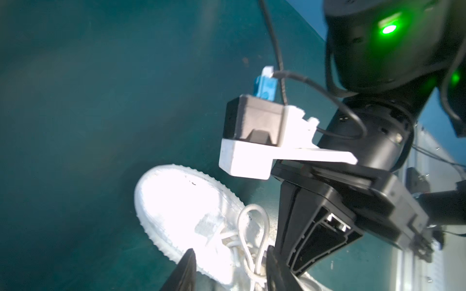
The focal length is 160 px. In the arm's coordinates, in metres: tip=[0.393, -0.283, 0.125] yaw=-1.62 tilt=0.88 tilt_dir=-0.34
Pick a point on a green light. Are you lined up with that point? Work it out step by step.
Green light: at (389, 29)
Where the gripper would land if lowered vertically: (201, 240)
Gap right in the image ≈ 0.072 m
Gap up in the image ≈ 0.111 m
Image right, in the arm's axes = (cos(yaw), sin(yaw)) = (cos(-1.62), sin(-1.62)) = (-0.049, -0.999)
Image up, in the arm's axes = (-sin(yaw), cos(yaw)) = (0.999, -0.049)
Move = gap right × image right + gap up × image up = 0.072 × (-0.049, -0.999) + 0.111 × (0.999, -0.049) = (0.107, -0.077) m
Goal = tip + move = (0.393, -0.283) + (0.107, -0.077) = (0.500, -0.360) m
Distance to move = √(0.107² + (-0.077)²) = 0.132 m
Lined up (within 0.02 m)? 0.132 ≥ 0.02, so no
